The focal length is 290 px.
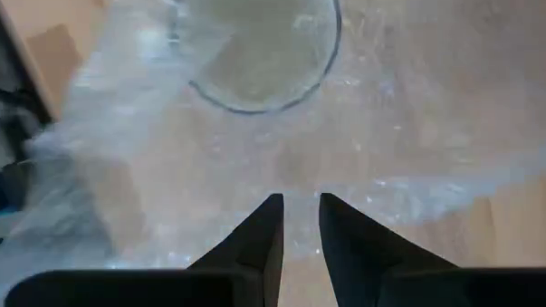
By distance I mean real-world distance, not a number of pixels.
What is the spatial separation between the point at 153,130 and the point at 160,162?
3.0 centimetres

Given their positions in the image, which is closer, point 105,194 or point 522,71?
point 522,71

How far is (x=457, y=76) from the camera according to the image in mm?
238

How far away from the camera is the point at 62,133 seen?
0.282 m

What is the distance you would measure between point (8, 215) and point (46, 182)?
0.045m

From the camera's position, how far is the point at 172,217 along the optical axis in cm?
28.7

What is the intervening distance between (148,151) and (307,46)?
6.79 inches

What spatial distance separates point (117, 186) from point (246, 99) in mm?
154

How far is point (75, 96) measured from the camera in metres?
0.273

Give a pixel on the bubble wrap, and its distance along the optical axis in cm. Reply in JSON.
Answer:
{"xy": [301, 187], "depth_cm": 26.9}

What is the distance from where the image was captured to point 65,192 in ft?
0.961

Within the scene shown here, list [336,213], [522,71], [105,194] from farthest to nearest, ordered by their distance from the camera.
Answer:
1. [105,194]
2. [522,71]
3. [336,213]

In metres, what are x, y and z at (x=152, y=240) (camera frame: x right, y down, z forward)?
(-0.121, 0.087, 0.295)

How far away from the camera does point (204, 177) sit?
0.276m

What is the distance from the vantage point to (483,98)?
0.239 m

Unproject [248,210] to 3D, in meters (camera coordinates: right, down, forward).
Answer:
(-0.023, 0.054, 0.279)

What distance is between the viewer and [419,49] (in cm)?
23.7
